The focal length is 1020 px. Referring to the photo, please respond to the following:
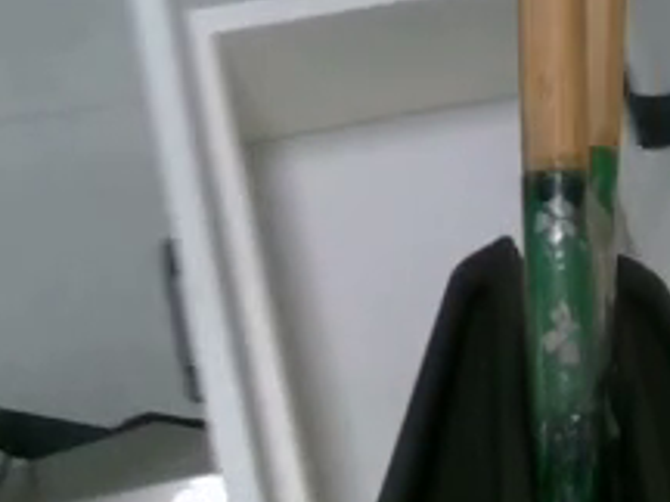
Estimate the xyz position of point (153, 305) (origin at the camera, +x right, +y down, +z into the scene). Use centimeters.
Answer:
(-18.1, 5.8, 105.7)

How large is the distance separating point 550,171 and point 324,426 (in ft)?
1.874

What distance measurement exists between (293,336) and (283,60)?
0.580 feet

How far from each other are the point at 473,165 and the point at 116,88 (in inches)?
22.04

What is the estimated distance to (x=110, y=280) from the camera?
1.069 meters

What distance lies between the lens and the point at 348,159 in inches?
28.24

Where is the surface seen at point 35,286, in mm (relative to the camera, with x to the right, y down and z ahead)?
(-300, 40, 1075)

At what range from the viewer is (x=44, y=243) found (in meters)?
1.091

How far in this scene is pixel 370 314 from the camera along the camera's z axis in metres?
0.677

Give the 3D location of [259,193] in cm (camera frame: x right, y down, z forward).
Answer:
(-5.1, -3.7, 71.1)

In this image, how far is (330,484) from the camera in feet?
2.085

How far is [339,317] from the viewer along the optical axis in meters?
0.678

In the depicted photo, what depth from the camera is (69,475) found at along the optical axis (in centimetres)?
79.4

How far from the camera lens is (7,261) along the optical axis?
1088 millimetres

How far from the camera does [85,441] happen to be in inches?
32.13

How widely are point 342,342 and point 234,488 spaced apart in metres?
0.207

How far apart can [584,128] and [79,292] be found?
1015mm
